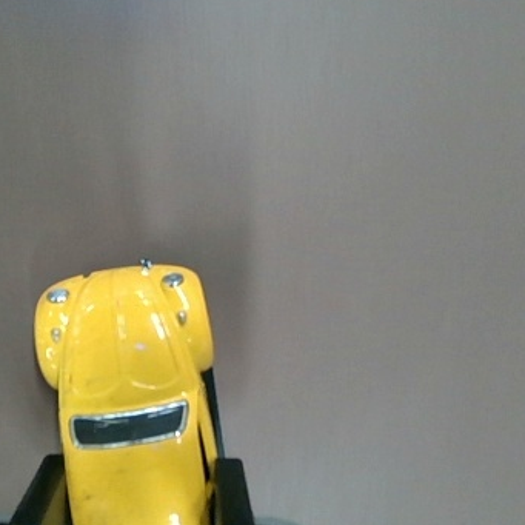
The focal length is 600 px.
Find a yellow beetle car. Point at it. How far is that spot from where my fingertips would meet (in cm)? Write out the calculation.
Where the fingertips would meet: at (146, 491), depth ≈ 16.4 cm
Yellow beetle car: at (122, 334), depth ≈ 14.5 cm
Forward = object depth - fingertip depth = 14.5 - 16.4 = -1.9 cm
Right of the fingertips ≈ -0.5 cm
Down from the fingertips ≈ -4.5 cm
Straight-line distance = √(forward² + right² + down²) = √((-1.9)² + (-0.5)² + (-4.5)²) = 4.9 cm
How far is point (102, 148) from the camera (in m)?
0.167
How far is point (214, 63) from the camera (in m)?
0.167
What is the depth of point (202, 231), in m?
0.171
